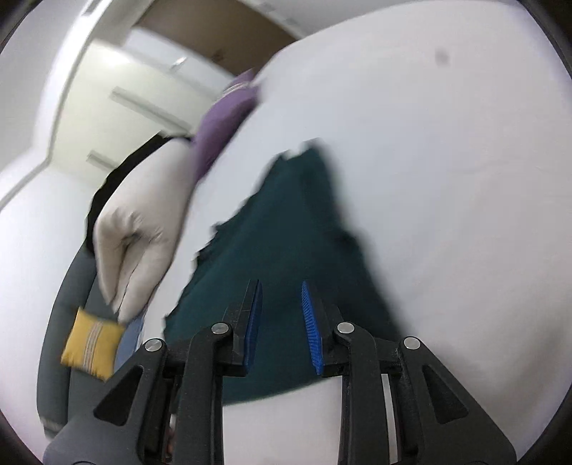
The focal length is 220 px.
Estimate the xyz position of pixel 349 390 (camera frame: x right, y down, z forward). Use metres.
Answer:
(0.018, 0.042, 0.046)

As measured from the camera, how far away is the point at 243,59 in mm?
1701

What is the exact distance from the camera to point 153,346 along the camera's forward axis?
5.9cm

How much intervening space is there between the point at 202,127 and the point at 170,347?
0.63 metres

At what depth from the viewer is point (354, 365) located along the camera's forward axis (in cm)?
5.5

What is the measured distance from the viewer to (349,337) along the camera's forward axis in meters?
0.07

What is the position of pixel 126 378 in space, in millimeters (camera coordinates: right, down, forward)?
(-48, 44, 44)

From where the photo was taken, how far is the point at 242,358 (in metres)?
0.06

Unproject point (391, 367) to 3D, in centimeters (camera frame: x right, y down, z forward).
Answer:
(3.6, 4.4, 5.7)

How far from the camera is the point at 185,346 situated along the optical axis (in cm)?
6.5

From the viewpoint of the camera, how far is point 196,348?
6.1 centimetres

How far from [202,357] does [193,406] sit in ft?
0.06

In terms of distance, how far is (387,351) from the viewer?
0.201 feet

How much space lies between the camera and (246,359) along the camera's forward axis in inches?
2.49

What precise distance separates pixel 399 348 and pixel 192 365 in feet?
0.22
